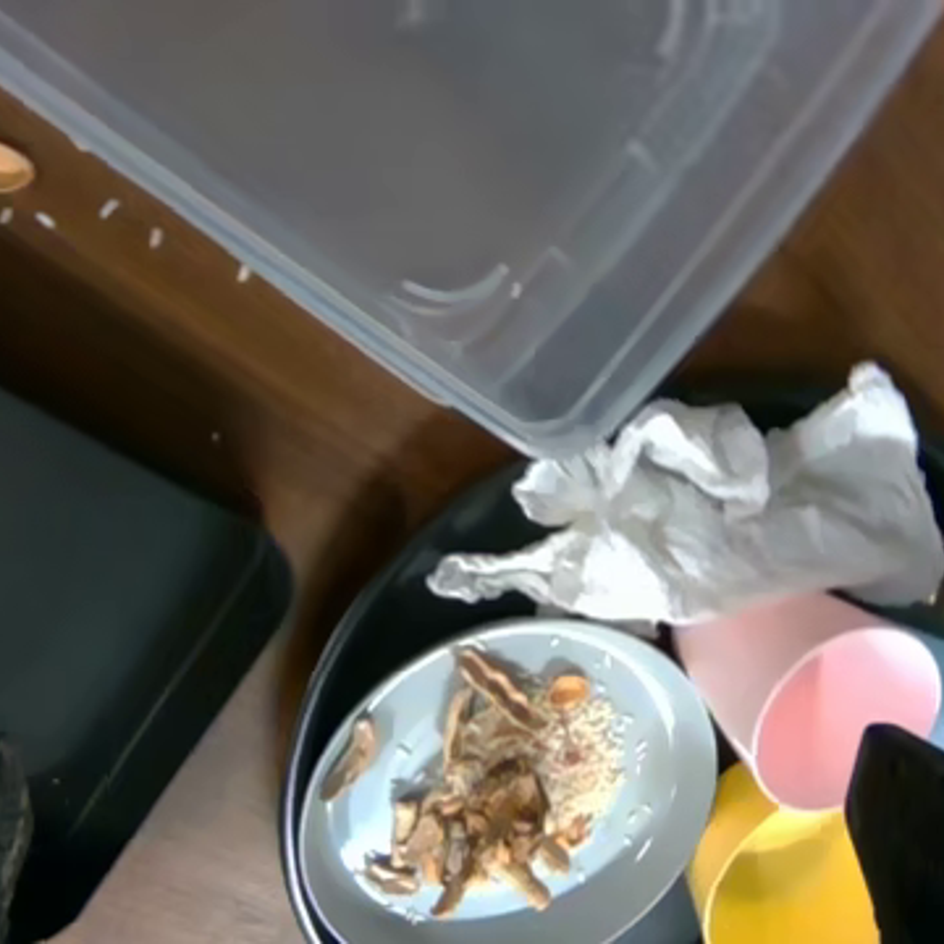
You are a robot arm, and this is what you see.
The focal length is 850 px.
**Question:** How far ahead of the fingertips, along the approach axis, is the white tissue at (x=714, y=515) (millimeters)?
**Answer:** about 213 mm

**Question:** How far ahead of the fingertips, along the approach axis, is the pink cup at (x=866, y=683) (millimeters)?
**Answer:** about 192 mm

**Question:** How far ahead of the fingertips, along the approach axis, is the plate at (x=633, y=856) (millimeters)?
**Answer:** about 210 mm

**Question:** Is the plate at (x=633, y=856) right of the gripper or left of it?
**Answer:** right

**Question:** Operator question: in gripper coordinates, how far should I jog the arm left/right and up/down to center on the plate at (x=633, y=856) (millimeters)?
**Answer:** right 88 mm; down 267 mm

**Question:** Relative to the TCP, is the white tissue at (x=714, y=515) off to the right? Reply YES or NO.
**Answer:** YES

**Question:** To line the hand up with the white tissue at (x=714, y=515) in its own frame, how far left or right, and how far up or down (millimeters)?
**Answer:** right 102 mm; down 84 mm

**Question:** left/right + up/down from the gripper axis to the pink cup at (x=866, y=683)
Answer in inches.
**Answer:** right 6.5 in; down 5.8 in

